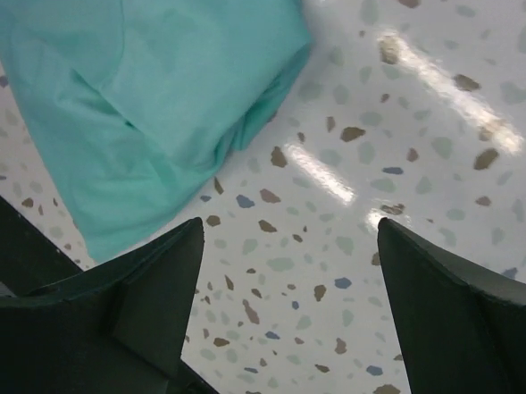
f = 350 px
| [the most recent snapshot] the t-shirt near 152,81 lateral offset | 12.0 centimetres to the left |
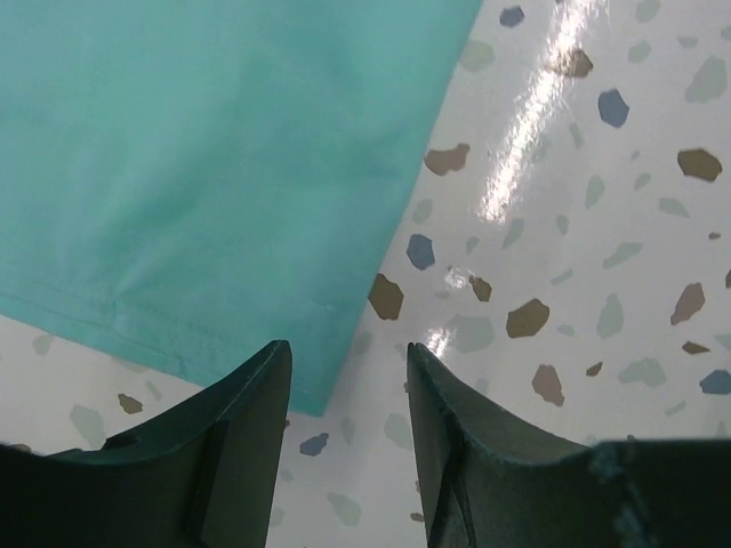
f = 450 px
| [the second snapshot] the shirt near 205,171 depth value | 19.0 centimetres |
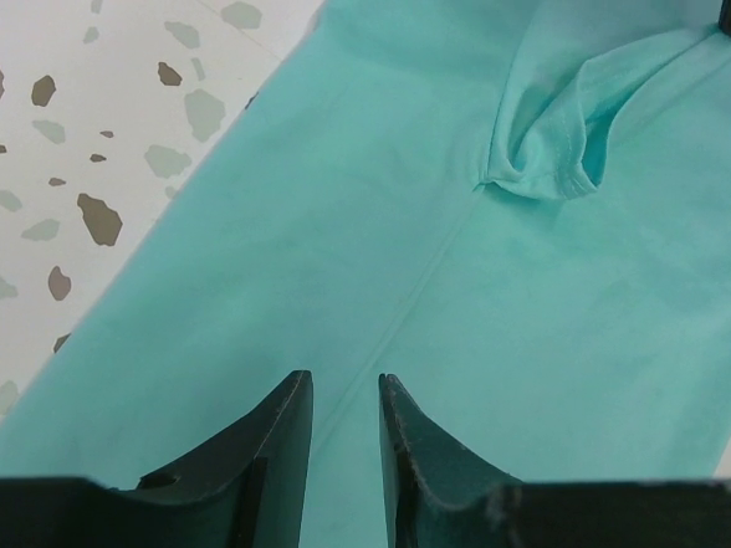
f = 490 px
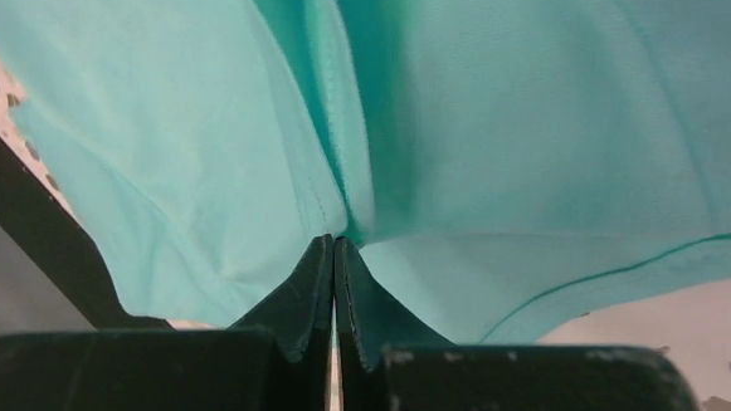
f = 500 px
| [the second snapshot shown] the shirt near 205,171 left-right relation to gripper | left |
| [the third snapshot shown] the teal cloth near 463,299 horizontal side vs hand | right |
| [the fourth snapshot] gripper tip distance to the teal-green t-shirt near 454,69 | 6.3 centimetres |
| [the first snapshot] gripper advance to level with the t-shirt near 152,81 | 18.0 centimetres |
